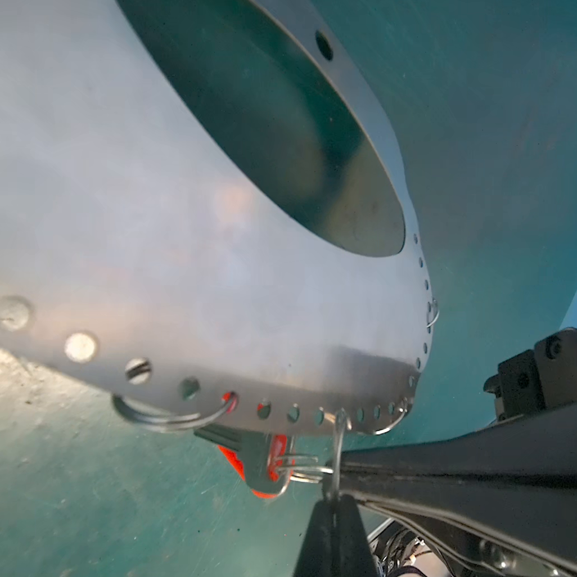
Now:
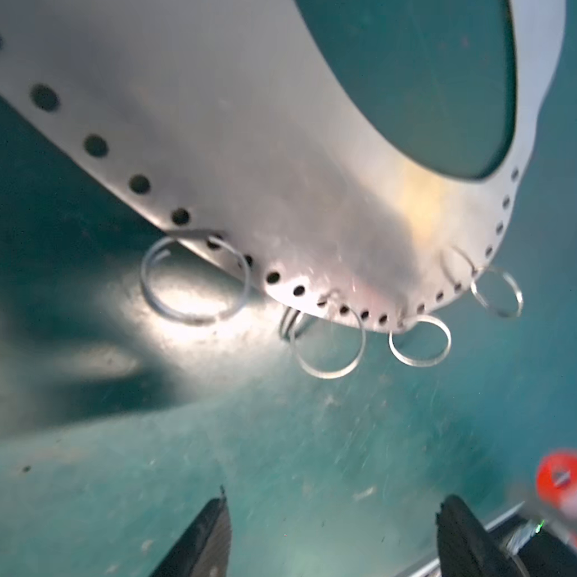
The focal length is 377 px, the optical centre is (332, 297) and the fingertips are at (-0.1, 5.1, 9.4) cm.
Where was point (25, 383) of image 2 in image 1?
out of view
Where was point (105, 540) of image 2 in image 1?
[23, 576]
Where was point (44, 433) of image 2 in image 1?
out of view
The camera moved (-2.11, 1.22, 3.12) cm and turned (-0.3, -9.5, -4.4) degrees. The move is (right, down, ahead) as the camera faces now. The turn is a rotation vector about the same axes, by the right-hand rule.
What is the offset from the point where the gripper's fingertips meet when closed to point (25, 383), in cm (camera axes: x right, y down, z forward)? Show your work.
In image 1: out of view, so can't triangulate
Depth by eye ≈ 8.3 cm
Right of the camera ≈ -6.8 cm
Down from the camera ≈ 1.7 cm
From the fingertips = (right, down, depth) − fingertips = (-6.8, 1.7, 8.3) − (-0.1, 5.1, 9.4) = (-6.7, -3.4, -1.1) cm
If I closed now, would that point be between the fingertips? no
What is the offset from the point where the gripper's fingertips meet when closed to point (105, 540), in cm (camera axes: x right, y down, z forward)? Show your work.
In image 1: (23, 576)
Lens distortion: small, but non-square pixels can throw off triangulation
Depth by eye ≈ 11.7 cm
Right of the camera ≈ -7.1 cm
Down from the camera ≈ 7.0 cm
From the fingertips = (right, down, depth) − fingertips = (-7.1, 7.0, 11.7) − (-0.1, 5.1, 9.4) = (-7.0, 1.9, 2.3) cm
If I closed now, would that point be between the fingertips? no
